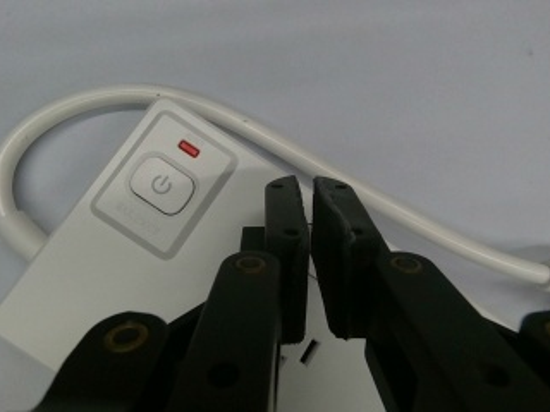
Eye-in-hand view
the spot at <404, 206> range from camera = 0.129 metres
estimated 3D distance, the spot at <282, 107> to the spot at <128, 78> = 0.060 metres
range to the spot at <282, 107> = 0.147 metres
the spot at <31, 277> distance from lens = 0.107 metres
